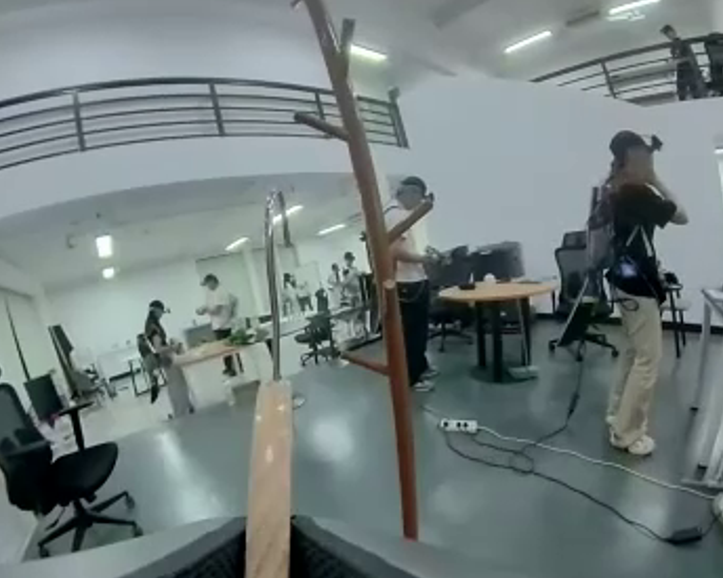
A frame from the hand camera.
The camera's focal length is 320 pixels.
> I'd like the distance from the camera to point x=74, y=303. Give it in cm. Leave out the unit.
492
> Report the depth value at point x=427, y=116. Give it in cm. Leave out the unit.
524
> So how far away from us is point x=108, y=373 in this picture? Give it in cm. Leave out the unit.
512
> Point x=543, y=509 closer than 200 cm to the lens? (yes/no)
yes
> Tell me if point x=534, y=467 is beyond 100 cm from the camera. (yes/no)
yes
